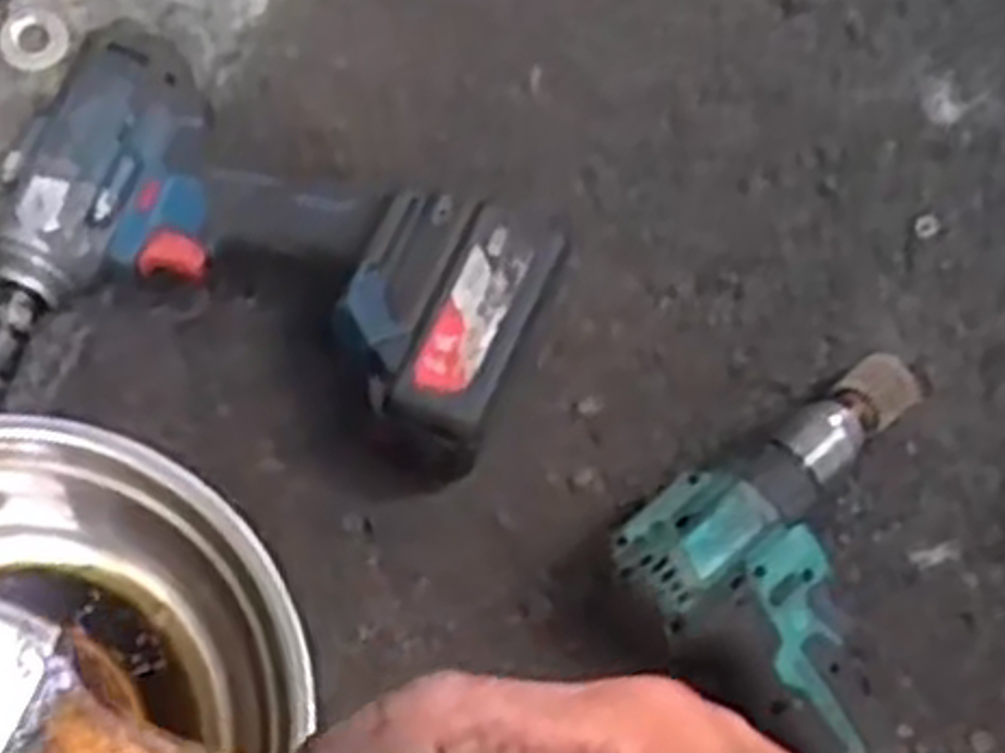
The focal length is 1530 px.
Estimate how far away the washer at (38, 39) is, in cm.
76.9
